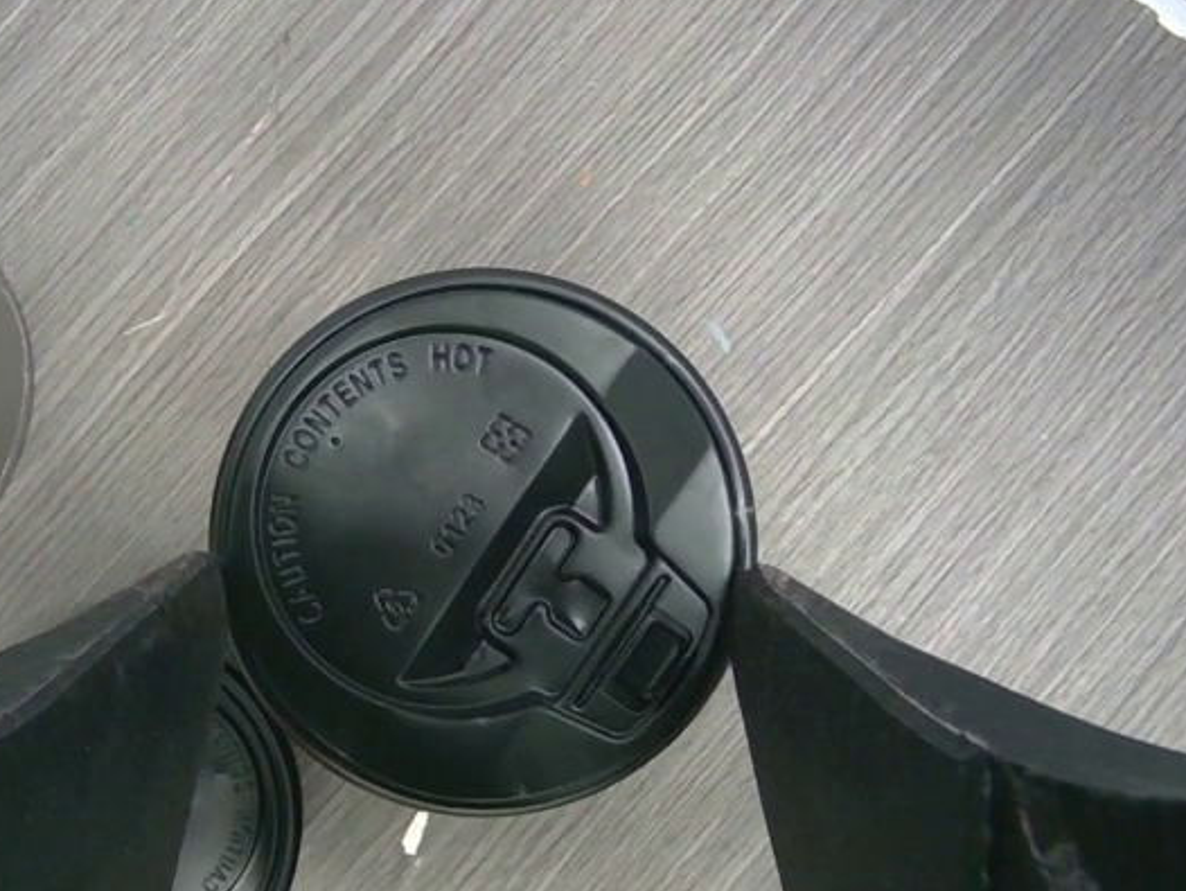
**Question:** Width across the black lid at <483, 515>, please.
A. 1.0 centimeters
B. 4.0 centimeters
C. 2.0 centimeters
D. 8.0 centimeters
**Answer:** D. 8.0 centimeters

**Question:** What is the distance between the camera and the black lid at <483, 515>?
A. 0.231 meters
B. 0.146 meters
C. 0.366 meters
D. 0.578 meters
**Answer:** B. 0.146 meters

